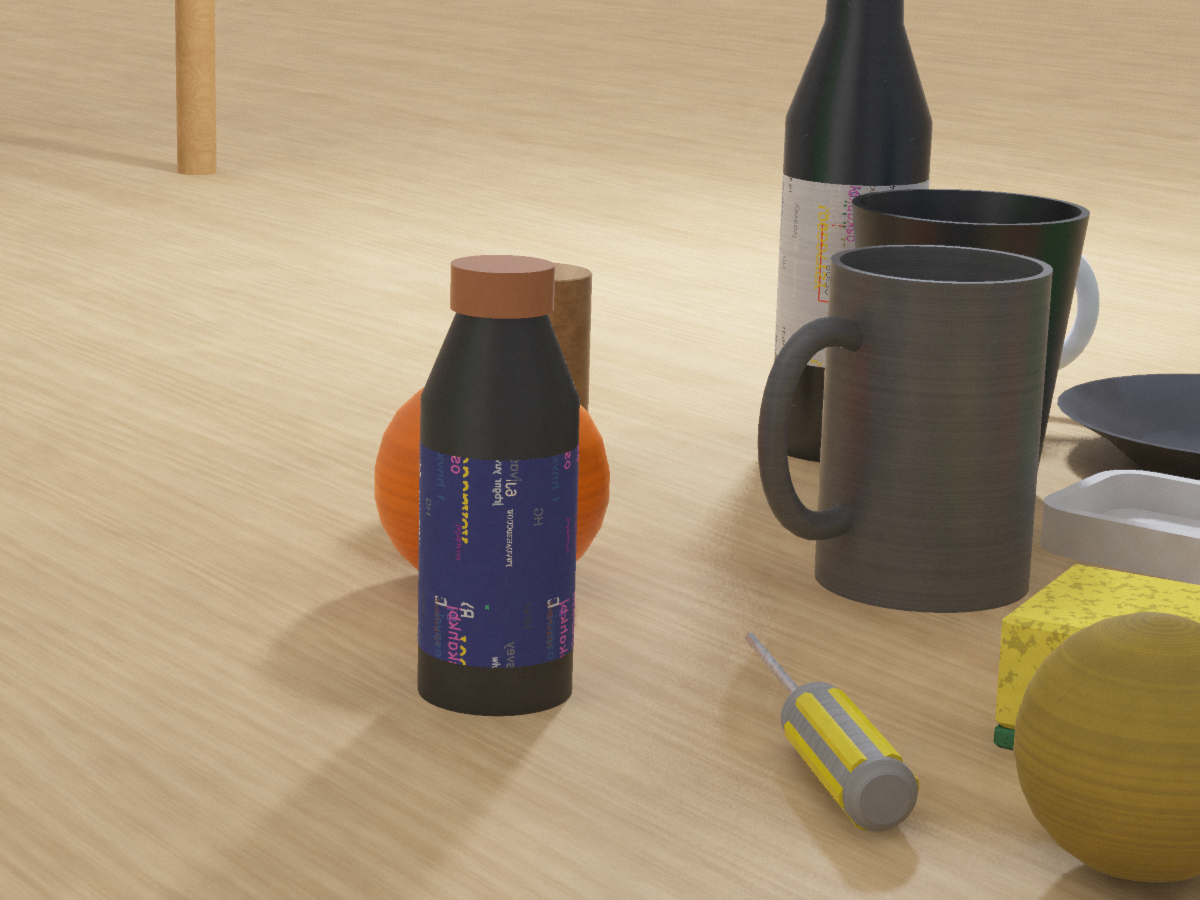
Q: Check: the bottle at (498, 497) nearer than 60 in to camera? Answer yes or no.
A: yes
Q: Check: the spot at pixel (426, 461) nearer than 10 in to camera? Answer yes or no.
A: no
Q: Check: the mug at (919, 426) nearer than 57 in to camera? Answer yes or no.
A: yes
Q: Check: the screwdriver at (844, 750) nearer than 63 in to camera? Answer yes or no.
A: yes
Q: Check: the ball at (1118, 746) nearer than 10 in to camera? Answer yes or no.
A: no
Q: Check: the spot at pixel (991, 573) nearer than 70 in to camera? Answer yes or no.
A: yes
